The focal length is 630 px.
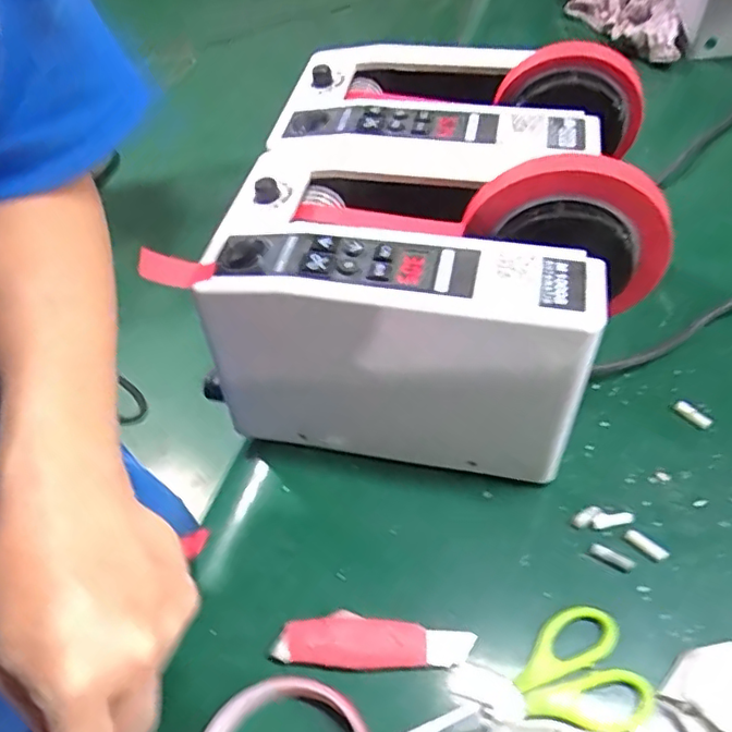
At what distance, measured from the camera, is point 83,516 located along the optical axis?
9.01 inches

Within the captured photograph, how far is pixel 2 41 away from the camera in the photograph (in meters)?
0.237

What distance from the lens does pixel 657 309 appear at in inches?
19.46

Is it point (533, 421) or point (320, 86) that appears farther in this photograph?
point (320, 86)

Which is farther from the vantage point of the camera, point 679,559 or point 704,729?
point 679,559

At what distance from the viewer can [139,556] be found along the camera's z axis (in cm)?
23.4

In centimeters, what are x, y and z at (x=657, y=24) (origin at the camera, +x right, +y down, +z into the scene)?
(34.6, -40.6, 75.2)

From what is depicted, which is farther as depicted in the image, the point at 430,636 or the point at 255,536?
the point at 255,536

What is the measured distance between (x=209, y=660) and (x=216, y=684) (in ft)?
0.043

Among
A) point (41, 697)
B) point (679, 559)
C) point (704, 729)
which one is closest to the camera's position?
point (41, 697)

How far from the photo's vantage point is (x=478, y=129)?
1.281ft

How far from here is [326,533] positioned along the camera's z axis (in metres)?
0.387

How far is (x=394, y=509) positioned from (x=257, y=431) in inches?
4.05

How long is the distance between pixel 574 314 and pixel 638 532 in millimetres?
161

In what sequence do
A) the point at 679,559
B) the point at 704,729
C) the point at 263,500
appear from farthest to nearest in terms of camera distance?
the point at 263,500
the point at 679,559
the point at 704,729

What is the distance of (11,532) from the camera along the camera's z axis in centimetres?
22.1

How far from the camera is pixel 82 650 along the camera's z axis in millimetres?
204

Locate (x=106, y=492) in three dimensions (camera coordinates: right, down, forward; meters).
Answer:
(-0.099, 0.049, 0.242)

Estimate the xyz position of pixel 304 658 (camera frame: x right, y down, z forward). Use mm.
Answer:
(-32, 154, 334)

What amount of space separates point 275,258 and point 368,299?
2.35 inches

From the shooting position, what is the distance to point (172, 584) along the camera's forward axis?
0.237 m

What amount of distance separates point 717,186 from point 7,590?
25.46 inches
